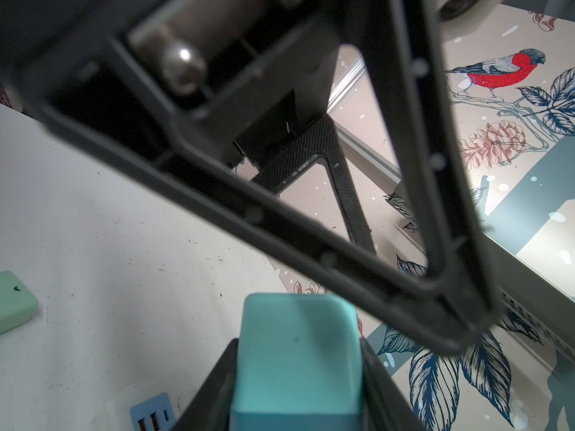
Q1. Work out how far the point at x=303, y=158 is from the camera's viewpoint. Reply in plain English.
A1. Looks like 12.4 cm.

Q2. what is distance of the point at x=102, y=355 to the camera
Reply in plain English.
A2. Its depth is about 24.2 cm.

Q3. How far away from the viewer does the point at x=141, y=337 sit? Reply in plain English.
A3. 28.2 cm, roughly.

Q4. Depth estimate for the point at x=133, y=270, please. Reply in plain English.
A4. The camera is 34.1 cm from the point at x=133, y=270.

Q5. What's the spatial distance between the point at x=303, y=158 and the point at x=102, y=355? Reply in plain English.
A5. It comes to 26.6 cm.

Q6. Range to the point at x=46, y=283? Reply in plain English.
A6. It's about 25.3 cm away.

